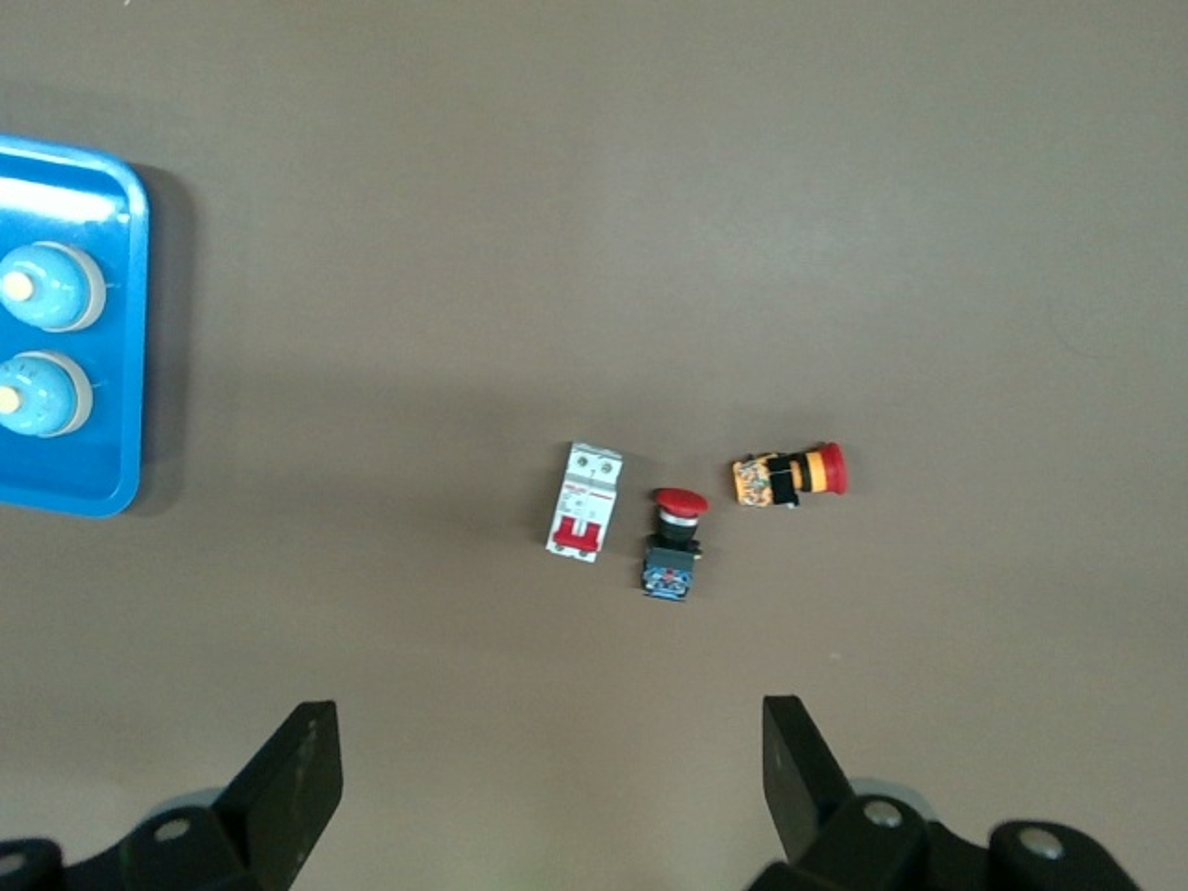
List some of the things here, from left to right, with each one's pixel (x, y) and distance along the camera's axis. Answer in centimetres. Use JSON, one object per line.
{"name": "blue bottle", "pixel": [41, 394], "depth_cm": 51.3}
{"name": "blue bottle", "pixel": [51, 286], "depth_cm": 49.6}
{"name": "blue plastic tray", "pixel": [91, 201], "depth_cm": 51.8}
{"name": "white circuit breaker", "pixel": [587, 496], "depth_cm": 48.2}

